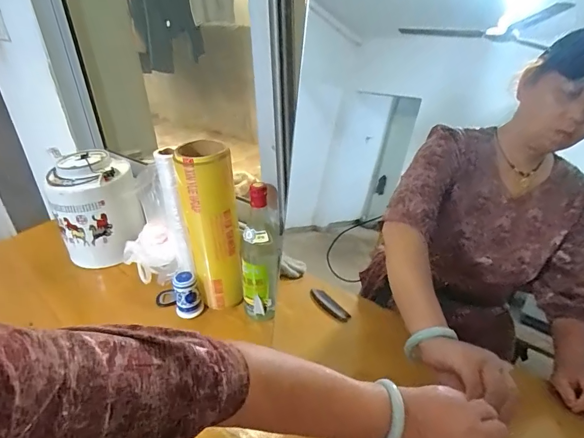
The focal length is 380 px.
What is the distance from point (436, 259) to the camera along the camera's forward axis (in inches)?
33.85

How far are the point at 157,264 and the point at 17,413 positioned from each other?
1.798ft

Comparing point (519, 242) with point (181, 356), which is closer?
point (181, 356)

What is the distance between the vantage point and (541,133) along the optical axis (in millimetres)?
801

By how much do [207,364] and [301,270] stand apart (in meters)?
0.71

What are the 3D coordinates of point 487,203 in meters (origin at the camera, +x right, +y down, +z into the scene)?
(0.401, -0.033, 0.825)

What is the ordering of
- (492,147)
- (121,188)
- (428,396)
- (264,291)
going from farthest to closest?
(492,147) → (121,188) → (264,291) → (428,396)

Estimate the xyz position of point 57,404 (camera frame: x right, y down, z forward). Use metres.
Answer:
(-0.142, 0.112, 0.219)

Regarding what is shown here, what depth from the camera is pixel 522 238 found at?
0.82 m

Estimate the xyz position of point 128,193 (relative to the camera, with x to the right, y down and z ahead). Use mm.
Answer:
(-318, -48, 707)

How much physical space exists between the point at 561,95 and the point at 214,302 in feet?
2.49

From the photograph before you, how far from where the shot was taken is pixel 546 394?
2.429 feet

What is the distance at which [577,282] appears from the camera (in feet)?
2.86

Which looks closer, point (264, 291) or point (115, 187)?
point (264, 291)

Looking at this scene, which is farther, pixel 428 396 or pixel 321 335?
pixel 321 335

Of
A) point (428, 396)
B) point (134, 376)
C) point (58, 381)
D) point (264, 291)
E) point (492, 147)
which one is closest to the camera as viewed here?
point (58, 381)

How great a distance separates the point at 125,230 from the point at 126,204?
0.07 meters

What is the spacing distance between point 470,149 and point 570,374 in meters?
0.45

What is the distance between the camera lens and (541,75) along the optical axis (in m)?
0.74

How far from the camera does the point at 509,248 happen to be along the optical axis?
82.4 centimetres

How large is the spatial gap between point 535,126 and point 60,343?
34.77 inches

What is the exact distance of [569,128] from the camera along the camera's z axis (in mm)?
782

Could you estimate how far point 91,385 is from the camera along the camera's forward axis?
238 mm
